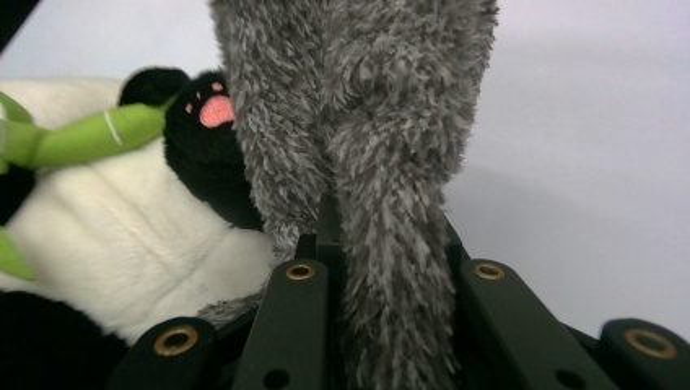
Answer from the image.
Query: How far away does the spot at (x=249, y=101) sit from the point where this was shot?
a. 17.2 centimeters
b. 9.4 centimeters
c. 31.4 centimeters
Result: b.
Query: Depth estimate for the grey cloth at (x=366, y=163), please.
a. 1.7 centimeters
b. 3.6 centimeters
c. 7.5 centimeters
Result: c.
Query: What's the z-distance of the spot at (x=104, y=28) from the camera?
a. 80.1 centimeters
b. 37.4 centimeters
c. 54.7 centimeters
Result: b.
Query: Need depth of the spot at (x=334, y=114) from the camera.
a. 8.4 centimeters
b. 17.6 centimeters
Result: a.
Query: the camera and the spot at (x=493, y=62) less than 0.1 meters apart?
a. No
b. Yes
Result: a.
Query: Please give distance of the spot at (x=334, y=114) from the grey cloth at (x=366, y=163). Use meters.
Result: 0.017 meters.
